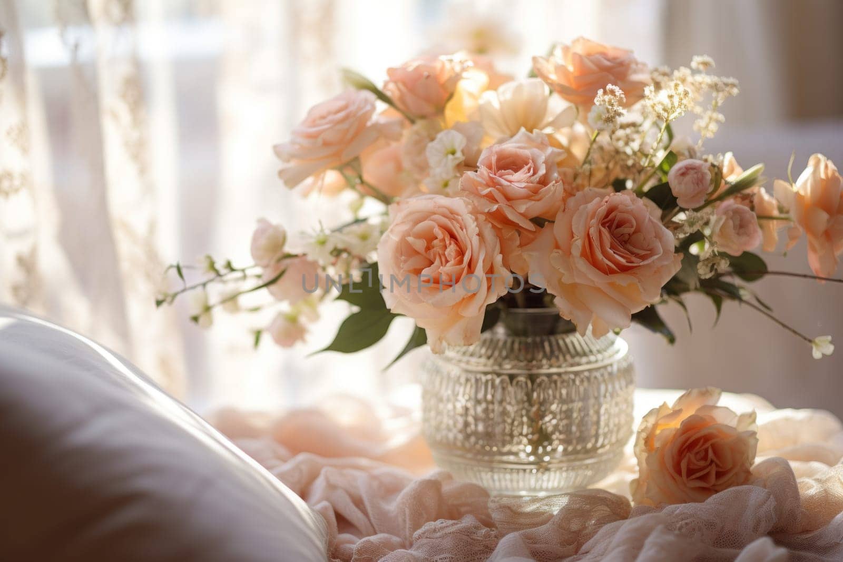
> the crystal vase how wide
144 mm
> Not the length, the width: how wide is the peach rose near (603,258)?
77 mm
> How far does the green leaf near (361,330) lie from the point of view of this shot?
844 mm
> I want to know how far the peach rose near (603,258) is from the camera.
707 mm
